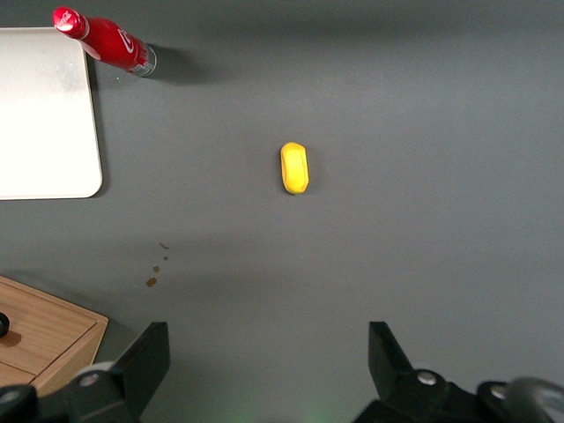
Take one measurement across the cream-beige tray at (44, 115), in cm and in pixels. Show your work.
Real span: about 27.4 cm
Edges: (51, 27), (51, 198)
Span in pixels = 198 - 27 = 171 px
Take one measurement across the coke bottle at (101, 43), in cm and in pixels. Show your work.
Real span: about 5.1 cm
Edges: (92, 57), (115, 23)
Span in pixels = sqrt((115 - 92)^2 + (57 - 23)^2) = 41 px
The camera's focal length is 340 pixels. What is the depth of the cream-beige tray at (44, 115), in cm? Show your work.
Depth = focal length * real span / span in pixels = 340 * 27.4 / 171 = 54.5 cm
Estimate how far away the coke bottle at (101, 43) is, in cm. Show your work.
Depth = focal length * real span / span in pixels = 340 * 5.1 / 41 = 42.3 cm
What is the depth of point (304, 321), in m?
0.636
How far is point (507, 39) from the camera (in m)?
0.541
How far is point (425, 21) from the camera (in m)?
0.534
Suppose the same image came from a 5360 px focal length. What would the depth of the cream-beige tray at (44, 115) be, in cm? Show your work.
Depth = focal length * real span / span in pixels = 5360 * 27.4 / 171 = 858.9 cm
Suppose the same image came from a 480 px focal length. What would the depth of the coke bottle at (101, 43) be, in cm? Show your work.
Depth = focal length * real span / span in pixels = 480 * 5.1 / 41 = 59.7 cm
